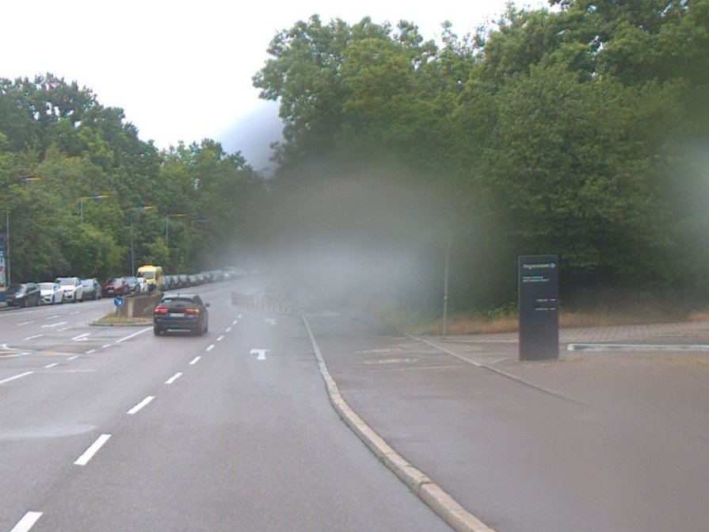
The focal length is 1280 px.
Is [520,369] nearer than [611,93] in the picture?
Yes

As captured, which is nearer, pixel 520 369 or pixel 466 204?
pixel 520 369

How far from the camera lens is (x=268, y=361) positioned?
104 feet

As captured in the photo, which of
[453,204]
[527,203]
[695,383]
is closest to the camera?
[695,383]

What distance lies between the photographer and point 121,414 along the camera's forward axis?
59.5 feet

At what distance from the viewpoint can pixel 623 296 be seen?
48.2 meters

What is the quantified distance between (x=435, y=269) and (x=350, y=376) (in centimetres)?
2192

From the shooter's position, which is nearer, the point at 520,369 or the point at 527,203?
the point at 520,369

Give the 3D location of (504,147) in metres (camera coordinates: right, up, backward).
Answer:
(4.84, 3.65, -42.74)

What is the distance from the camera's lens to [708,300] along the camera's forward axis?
48.2 meters

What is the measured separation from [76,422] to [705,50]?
42.7 meters

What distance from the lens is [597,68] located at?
4818 cm

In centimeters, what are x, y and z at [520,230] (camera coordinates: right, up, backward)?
(539, 110, -4279)

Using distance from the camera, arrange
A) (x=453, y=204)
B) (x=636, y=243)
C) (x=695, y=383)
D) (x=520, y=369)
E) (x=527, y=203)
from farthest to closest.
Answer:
(x=636, y=243)
(x=453, y=204)
(x=527, y=203)
(x=520, y=369)
(x=695, y=383)

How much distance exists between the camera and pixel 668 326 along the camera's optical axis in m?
40.5

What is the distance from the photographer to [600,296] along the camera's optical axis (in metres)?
48.9

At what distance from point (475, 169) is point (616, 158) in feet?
14.9

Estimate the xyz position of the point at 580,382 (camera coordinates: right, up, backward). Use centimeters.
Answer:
(370, -184, -2157)

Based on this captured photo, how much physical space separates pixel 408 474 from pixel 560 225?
1257 inches

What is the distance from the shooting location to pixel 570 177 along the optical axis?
43.4m

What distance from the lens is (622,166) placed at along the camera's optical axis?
43.0 metres

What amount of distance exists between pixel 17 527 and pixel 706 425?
8591 mm

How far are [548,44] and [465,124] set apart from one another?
19.7 ft
